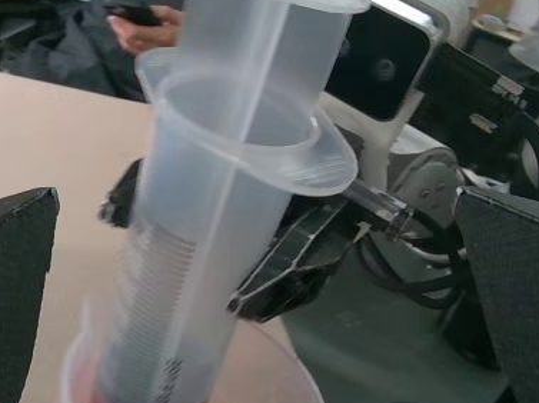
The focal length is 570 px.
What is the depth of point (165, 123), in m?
0.122
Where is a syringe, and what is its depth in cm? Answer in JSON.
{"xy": [243, 140], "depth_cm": 12.7}
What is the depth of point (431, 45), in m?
0.176
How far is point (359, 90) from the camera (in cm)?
20.3
